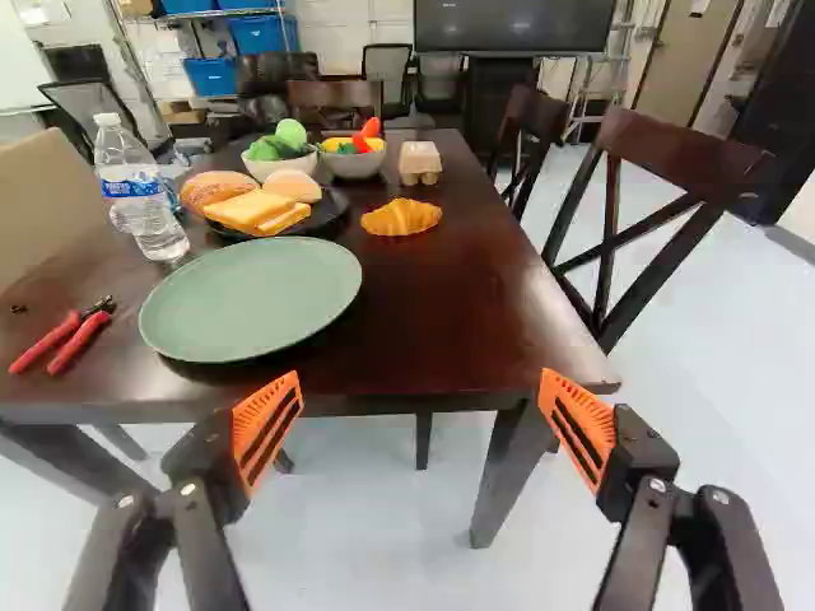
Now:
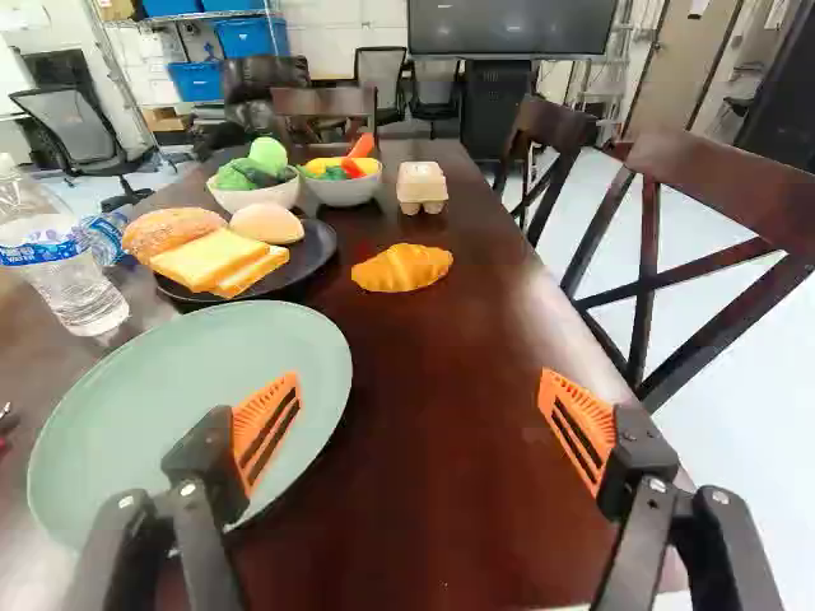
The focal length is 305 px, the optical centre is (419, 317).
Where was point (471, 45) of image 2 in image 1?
[475, 42]
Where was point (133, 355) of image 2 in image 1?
[200, 267]
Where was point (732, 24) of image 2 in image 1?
[733, 23]
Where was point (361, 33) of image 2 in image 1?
[368, 31]
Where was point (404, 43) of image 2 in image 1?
[410, 41]
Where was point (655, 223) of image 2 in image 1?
[616, 192]
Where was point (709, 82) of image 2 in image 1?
[711, 80]
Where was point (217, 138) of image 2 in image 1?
[231, 130]
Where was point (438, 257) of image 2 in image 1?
[430, 210]
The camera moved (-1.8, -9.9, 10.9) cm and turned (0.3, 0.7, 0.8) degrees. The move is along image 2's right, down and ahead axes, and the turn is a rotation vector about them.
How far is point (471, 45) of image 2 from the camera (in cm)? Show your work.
Match in image 1: (475, 42)
Lens distortion: small
With the camera's turn undone = (475, 42) rotated by (-0.3, -0.7, -0.8) degrees = (467, 45)
Disparity in x = 467 − 471 = -4 px, too small to triangulate
Depth by eye ≈ 235.0 cm
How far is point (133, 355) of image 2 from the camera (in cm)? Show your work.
Match in image 1: (200, 267)
Lens distortion: small
With the camera's turn undone = (200, 267) rotated by (-0.3, -0.7, -0.8) degrees = (194, 271)
Disparity in y = 271 − 355 = -84 px
Pixels from centre = 271 − 317 = -46 px
Depth = (focal length × move down − pixels from centre × move ahead) ÷ disparity = (305 × (-9.9) − (-46) × 10.9) ÷ (-84) = (-3019.5 − (-501.4)) ÷ (-84) = -2518.1 ÷ (-84) = 30.0 cm
